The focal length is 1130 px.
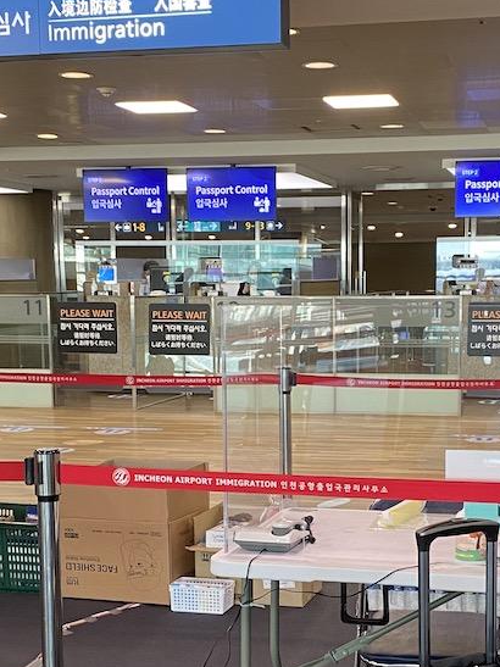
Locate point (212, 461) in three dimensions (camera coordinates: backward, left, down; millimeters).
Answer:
(-9218, 302, 1052)

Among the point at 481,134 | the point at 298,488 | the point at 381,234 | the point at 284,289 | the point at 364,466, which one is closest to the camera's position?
the point at 298,488

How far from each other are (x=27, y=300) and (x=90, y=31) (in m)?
9.27

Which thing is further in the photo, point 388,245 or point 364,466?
point 388,245

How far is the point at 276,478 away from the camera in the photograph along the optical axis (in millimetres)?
3603

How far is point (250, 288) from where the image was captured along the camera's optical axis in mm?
15795

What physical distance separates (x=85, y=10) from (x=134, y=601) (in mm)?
2688

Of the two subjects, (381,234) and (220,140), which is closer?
(220,140)

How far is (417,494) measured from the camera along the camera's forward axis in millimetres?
3423

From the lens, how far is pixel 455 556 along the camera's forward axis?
9.89 ft

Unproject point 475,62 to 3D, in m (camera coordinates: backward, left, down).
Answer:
(-8.58, -1.67, -1.98)

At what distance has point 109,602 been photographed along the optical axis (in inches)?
213

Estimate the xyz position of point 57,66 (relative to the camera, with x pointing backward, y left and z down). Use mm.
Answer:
(-8703, 1409, -1945)

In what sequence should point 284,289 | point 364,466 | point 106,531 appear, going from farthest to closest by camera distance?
point 284,289, point 364,466, point 106,531

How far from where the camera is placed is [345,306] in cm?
1245

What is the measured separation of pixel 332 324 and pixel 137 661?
821 cm

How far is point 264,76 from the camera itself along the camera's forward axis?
9124 millimetres

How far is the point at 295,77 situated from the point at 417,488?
6.27 m

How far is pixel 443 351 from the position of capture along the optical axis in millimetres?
12134

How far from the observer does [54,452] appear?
303 centimetres

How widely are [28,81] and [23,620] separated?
5.50 meters

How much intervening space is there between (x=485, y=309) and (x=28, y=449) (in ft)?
14.4

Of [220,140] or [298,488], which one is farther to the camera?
[220,140]
